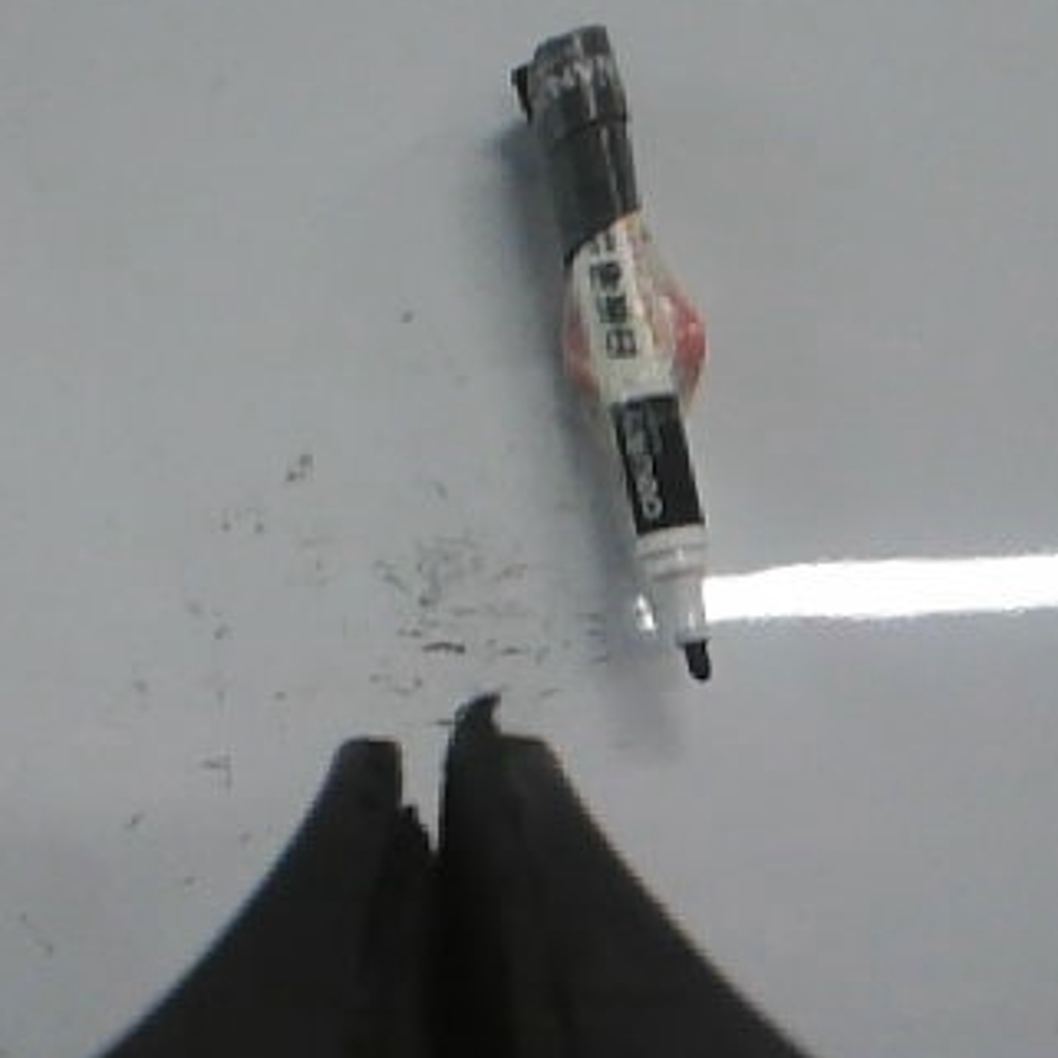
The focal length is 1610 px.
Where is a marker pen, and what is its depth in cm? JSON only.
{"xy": [634, 337], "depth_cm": 32.8}
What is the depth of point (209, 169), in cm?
36.2
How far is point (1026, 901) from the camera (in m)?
0.333
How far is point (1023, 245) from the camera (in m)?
0.349
